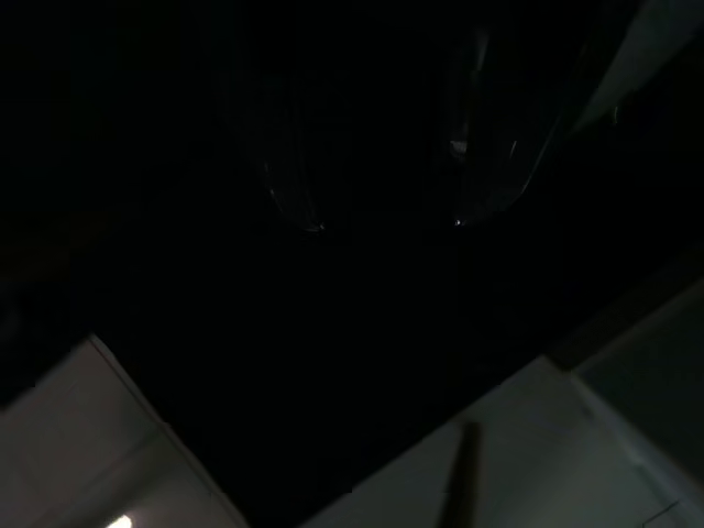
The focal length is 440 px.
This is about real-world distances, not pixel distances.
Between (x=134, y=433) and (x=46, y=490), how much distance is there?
22.4cm

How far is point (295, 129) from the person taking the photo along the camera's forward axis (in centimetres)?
6.8

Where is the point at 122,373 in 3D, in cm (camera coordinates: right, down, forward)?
(-40.1, 17.8, 76.1)

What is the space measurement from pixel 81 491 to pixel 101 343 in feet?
0.97

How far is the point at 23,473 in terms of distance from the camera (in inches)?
32.05

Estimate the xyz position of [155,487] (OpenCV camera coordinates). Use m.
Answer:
(-0.358, 0.394, 0.792)

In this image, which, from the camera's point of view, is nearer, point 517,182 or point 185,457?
point 517,182

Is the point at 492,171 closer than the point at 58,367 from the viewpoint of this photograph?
Yes

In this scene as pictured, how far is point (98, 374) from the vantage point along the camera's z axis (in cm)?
76.6

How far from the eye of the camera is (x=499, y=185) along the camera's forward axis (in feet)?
0.27

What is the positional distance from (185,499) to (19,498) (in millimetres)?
330

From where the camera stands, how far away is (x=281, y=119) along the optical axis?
6.7 centimetres

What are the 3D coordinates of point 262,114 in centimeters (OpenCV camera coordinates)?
(-1.4, -2.4, 6.8)

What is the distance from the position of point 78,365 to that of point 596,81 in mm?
896

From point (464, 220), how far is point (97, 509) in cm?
98.7

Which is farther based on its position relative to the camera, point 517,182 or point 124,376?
point 124,376

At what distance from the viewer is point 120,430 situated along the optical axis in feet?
2.56

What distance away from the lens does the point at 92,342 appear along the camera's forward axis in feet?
2.49

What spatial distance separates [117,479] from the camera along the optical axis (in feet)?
2.61

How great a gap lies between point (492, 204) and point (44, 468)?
101.1 cm

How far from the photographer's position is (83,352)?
764 mm
